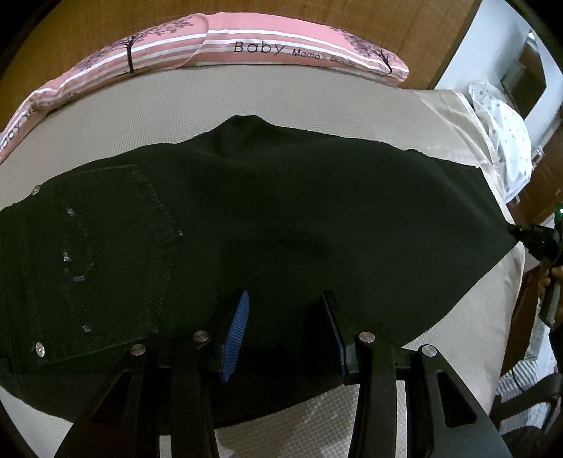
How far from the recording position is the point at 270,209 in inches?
5.67

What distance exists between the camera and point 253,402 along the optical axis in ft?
0.317

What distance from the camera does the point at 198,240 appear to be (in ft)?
0.422

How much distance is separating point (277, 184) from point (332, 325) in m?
0.101

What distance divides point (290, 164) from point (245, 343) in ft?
0.416

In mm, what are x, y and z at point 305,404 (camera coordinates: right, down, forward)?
(13, 100, 102)

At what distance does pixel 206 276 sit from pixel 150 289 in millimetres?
36

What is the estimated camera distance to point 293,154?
6.39 inches

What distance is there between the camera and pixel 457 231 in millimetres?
187

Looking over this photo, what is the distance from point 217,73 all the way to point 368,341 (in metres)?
0.403

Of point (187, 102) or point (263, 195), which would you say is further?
point (187, 102)

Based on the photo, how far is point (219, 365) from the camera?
0.207 ft

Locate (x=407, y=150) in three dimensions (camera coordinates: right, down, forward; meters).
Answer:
(0.181, -0.127, 0.257)

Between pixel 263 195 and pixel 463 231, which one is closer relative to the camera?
pixel 263 195

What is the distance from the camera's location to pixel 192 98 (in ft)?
0.734

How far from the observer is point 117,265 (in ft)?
0.344

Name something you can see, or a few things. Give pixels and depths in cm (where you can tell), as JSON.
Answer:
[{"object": "pink striped pillow", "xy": [246, 49]}, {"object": "beige textured bed cover", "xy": [246, 102], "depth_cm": 23.5}, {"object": "back pocket", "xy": [106, 254], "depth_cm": 10.4}, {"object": "white dotted cloth", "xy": [503, 130]}]

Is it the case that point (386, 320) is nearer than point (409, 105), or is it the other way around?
point (386, 320)
